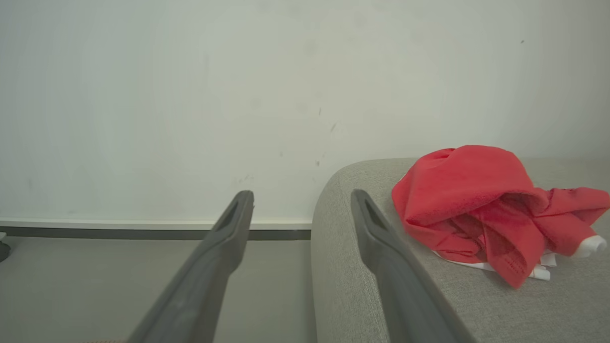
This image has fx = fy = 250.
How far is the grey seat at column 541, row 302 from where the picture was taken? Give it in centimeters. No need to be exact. roughly 18 cm
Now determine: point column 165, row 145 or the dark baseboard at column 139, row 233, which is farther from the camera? the dark baseboard at column 139, row 233
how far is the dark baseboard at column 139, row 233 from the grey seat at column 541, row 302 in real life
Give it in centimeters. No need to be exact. roughly 85 cm
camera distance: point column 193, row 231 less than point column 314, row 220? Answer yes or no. no
